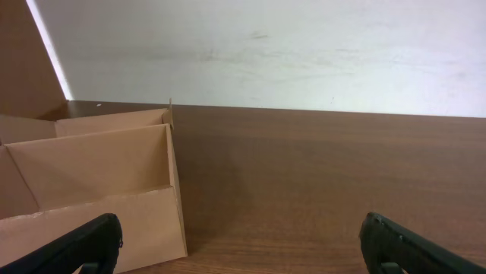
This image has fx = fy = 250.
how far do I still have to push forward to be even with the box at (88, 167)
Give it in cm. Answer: 20.4
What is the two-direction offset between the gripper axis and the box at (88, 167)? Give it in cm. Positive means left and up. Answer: 20.7, -10.6
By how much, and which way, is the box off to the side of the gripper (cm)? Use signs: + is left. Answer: 20.7
